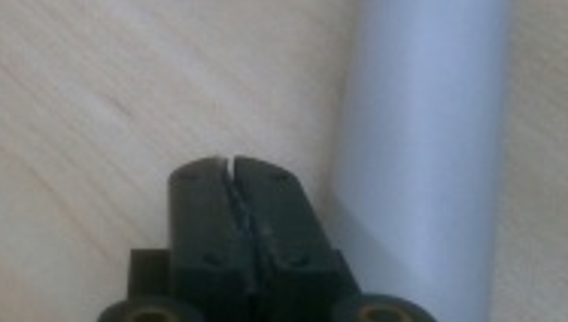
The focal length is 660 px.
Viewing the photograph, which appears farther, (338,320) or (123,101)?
(123,101)

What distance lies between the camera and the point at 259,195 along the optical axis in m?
0.091

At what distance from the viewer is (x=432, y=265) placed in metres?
0.092

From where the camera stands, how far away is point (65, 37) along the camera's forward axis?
0.429ft

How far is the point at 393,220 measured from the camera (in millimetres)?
93

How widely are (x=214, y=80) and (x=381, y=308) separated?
6.8 cm

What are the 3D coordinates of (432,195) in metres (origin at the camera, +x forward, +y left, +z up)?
(0.094, -0.019, -0.005)

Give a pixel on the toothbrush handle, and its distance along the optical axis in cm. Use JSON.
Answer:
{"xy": [429, 62], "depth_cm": 12.1}

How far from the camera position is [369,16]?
0.129 metres

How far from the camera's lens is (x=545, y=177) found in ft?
0.420

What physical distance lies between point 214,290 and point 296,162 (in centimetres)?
5.3

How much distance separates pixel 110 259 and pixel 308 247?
0.050 m

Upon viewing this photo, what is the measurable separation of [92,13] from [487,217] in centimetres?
8.5

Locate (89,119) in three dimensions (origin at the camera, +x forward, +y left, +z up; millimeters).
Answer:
(125, 38, 8)

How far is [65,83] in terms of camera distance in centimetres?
12.7

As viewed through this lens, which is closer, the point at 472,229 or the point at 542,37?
the point at 472,229

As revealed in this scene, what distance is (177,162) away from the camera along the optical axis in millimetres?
123
